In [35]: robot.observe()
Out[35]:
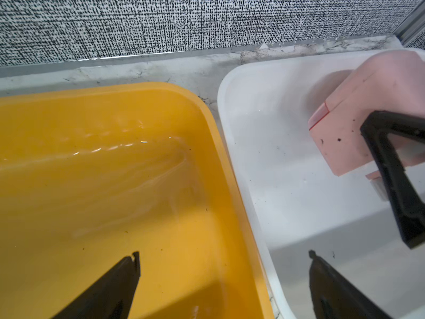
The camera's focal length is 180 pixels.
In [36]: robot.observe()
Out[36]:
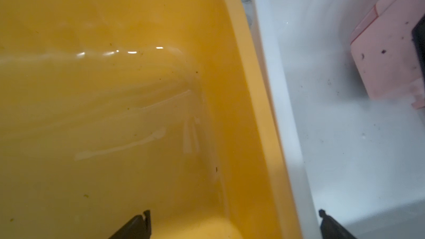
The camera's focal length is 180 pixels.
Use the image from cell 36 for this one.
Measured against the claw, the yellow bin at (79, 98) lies left.
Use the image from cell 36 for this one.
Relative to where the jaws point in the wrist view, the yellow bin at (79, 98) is 4.7 centimetres up.
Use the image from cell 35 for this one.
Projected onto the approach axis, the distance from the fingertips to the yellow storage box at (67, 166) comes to 10.5 centimetres.
